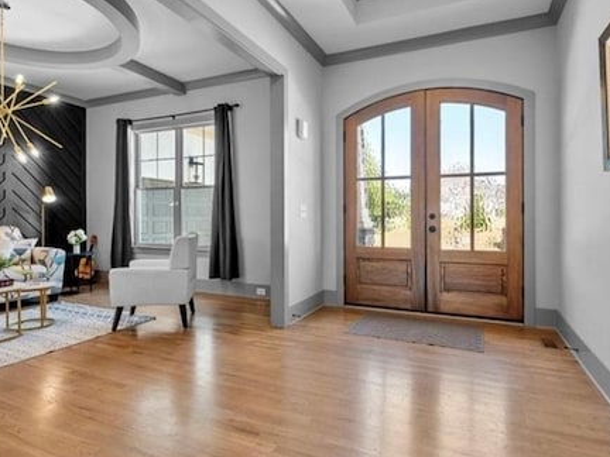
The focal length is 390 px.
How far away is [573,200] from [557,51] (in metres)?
1.54

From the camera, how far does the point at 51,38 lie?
428 cm

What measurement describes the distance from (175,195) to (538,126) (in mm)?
4791

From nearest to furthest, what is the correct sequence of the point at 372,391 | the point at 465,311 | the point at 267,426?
1. the point at 267,426
2. the point at 372,391
3. the point at 465,311

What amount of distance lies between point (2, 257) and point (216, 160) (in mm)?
2635

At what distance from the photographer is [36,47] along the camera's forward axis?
4.51m

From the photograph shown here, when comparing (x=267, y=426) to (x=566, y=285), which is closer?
(x=267, y=426)

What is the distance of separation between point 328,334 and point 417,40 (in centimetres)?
317

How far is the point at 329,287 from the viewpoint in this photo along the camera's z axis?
465 centimetres

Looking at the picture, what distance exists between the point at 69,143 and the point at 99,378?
495cm

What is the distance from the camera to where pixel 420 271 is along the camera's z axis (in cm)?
418

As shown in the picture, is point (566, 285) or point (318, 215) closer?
point (566, 285)

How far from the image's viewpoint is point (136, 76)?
528 centimetres

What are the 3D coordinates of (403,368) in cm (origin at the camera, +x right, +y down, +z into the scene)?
(69, 98, 272)

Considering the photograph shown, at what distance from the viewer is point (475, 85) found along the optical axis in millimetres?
3917

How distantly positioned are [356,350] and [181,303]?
1.71 meters

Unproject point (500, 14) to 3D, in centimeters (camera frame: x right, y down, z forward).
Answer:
(184, -201, 363)

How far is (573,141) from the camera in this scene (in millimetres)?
3072

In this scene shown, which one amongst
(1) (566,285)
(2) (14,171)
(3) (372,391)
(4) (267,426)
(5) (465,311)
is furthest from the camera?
(2) (14,171)

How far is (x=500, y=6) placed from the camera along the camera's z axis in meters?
3.49

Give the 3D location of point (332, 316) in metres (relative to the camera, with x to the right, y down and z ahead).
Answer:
(0.29, 0.94, 4.15)

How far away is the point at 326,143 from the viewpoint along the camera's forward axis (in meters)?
4.62
